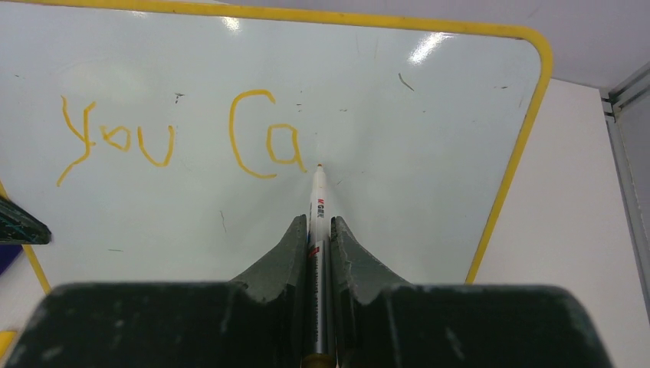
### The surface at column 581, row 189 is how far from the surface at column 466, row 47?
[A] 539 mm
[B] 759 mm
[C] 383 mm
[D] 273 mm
C

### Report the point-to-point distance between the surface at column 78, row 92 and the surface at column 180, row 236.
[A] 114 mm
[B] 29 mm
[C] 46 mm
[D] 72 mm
A

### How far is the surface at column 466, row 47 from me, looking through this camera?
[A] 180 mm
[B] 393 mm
A

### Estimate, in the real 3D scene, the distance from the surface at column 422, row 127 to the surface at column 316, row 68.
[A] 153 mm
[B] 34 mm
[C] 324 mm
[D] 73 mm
D

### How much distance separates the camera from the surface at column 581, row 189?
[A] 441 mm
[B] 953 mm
A

